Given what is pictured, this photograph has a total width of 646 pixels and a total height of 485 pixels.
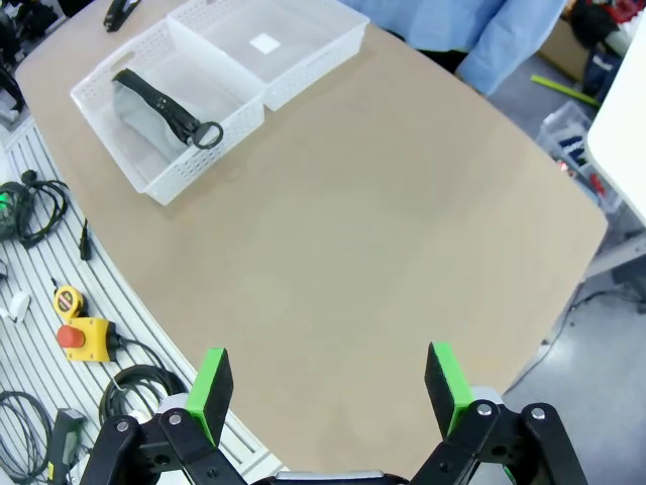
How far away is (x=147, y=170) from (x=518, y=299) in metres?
0.562

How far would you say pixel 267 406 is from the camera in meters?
0.412

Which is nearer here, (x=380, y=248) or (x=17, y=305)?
(x=380, y=248)

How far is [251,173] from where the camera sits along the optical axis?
49.9 cm

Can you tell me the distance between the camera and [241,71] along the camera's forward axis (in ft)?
1.528

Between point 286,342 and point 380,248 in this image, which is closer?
point 286,342

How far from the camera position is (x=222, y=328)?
440 millimetres

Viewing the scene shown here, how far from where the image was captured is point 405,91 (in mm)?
539

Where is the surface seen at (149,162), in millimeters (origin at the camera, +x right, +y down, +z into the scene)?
(-264, -133, 505)

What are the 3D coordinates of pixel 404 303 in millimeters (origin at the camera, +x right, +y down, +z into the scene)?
(101, 67, 446)

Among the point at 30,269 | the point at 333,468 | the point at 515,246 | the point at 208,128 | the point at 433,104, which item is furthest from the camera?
the point at 30,269

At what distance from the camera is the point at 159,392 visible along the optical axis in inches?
20.68

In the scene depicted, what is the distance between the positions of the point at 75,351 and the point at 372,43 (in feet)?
2.403

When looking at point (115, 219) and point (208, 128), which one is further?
point (115, 219)

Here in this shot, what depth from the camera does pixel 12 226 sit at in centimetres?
60.6

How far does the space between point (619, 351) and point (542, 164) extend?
143.2cm

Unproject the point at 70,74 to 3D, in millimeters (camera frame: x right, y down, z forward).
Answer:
(-534, -370, 578)

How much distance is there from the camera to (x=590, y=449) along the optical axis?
115.2cm

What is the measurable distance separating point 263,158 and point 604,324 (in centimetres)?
166.4

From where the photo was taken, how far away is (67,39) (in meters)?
0.615

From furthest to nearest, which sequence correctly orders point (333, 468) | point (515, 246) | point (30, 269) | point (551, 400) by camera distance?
point (551, 400)
point (30, 269)
point (515, 246)
point (333, 468)

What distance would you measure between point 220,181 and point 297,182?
0.109 m

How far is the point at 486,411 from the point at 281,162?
1.502ft
